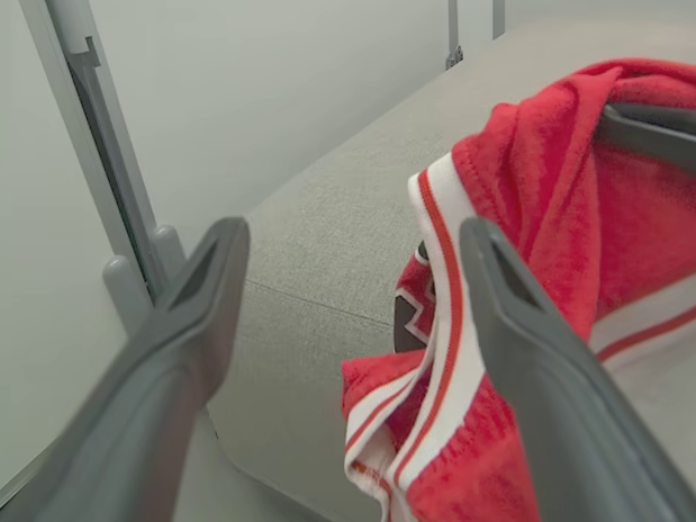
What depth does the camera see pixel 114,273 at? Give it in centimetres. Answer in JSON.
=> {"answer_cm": 71}
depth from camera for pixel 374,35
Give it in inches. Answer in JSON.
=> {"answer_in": 44}
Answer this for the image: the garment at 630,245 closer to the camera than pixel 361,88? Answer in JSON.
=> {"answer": true}
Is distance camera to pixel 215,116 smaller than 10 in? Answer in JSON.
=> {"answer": false}
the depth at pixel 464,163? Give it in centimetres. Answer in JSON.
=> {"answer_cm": 14}
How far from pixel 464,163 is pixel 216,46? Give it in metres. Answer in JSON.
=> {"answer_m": 0.71}
